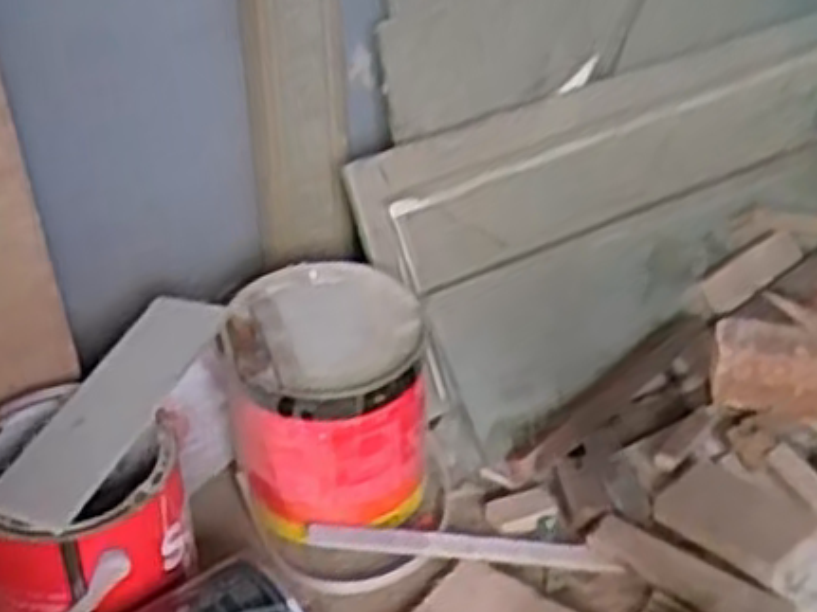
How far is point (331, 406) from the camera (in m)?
0.865
